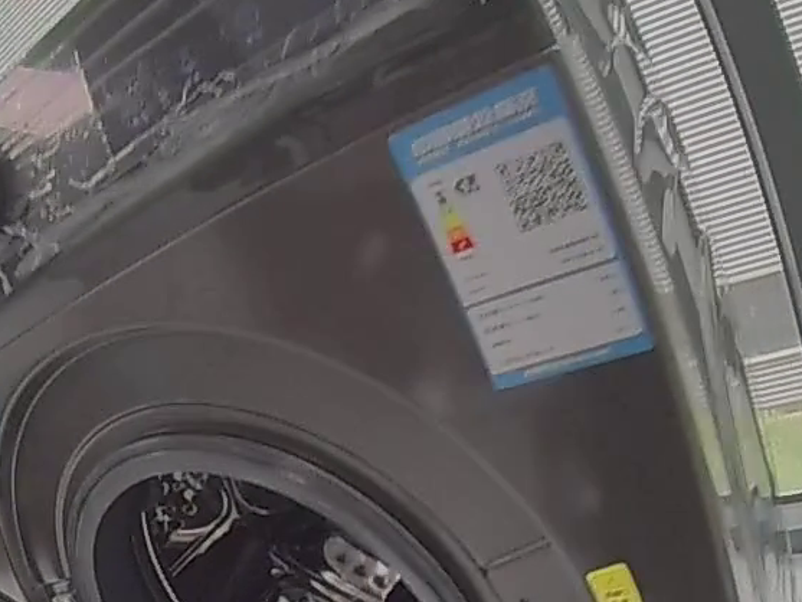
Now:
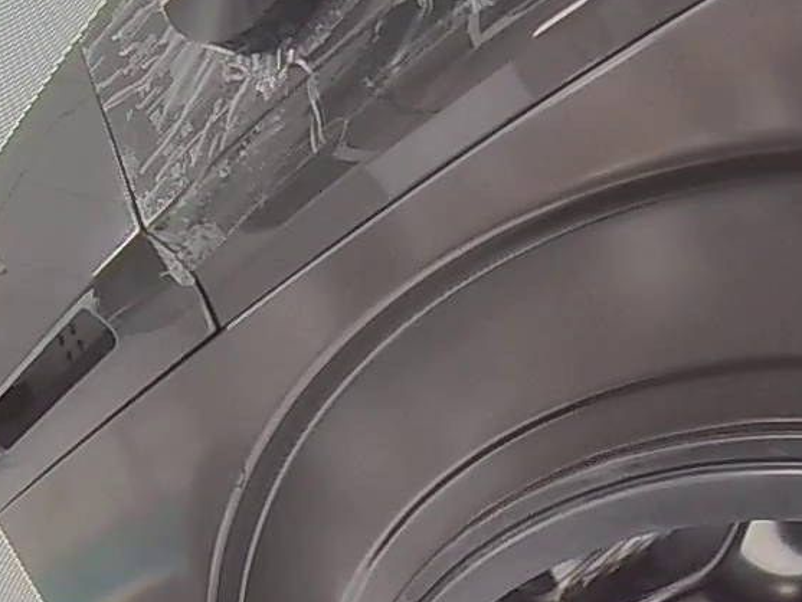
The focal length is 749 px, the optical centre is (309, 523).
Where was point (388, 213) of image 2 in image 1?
[43, 324]
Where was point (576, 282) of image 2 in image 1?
[120, 363]
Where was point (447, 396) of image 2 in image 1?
[82, 403]
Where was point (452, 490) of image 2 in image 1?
[93, 445]
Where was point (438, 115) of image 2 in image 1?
[52, 289]
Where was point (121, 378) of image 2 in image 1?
out of view
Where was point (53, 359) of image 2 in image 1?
out of view
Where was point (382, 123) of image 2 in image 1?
[31, 287]
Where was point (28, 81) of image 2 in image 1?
out of view
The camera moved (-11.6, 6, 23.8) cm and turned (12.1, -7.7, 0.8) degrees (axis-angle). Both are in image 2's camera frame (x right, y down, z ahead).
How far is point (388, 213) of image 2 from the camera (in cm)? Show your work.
In image 1: (43, 324)
Lens distortion: too large to triangulate
Estimated depth ~ 18.8 cm
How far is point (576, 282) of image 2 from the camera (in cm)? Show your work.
In image 1: (120, 363)
Lens distortion: too large to triangulate
Estimated depth ~ 17.7 cm
